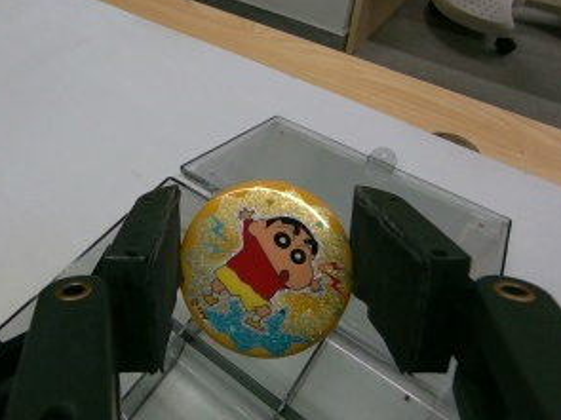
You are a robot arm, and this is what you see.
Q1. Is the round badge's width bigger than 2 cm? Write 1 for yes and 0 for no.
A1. 1

